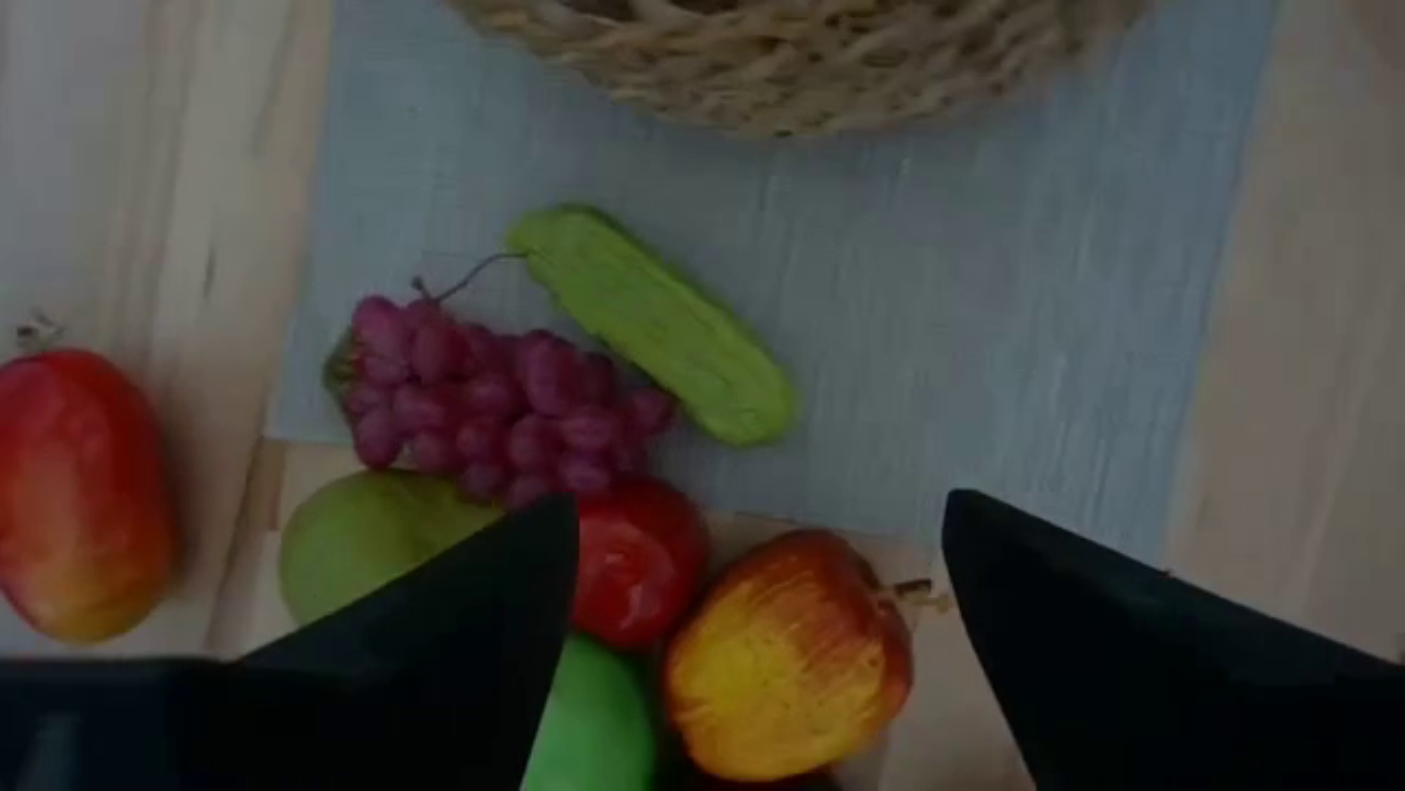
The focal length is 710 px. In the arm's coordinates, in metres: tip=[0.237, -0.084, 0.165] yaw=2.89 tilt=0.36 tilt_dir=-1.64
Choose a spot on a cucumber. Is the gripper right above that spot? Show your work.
Cucumber: pixel (653, 324)
Going straight down, the gripper lands at: (766, 454)
Gap right in the image ≈ -0.040 m
Gap up in the image ≈ 0.048 m
Image right, in the arm's axes = (cos(yaw), sin(yaw)) = (cos(2.89), sin(2.89)) = (-0.969, 0.249)
Image up, in the arm's axes = (-sin(yaw), cos(yaw)) = (-0.249, -0.969)
Move = gap right × image right + gap up × image up = -0.040 × (-0.969, 0.249) + 0.048 × (-0.249, -0.969) = (0.027, -0.056) m
Target = tip + move = (0.237, -0.084) + (0.027, -0.056) = (0.264, -0.140) m
Length of the move = √(0.027² + (-0.056)²) = 0.062 m
Lined up (within 0.02 m)? 0.062 ≥ 0.02, so no
